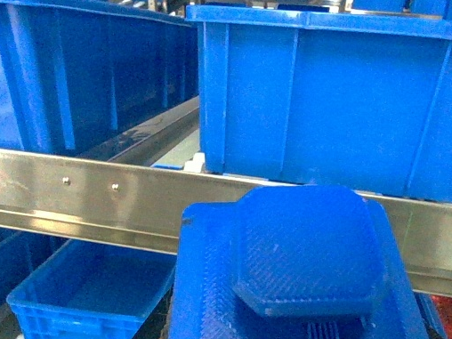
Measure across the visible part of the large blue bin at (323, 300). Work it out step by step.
True span ≈ 4.6 cm
Edges: (173, 300), (415, 300)
Apparent span = 415 − 173 = 242 px
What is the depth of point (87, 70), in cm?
40.7
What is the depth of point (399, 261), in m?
0.070
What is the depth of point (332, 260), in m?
0.065
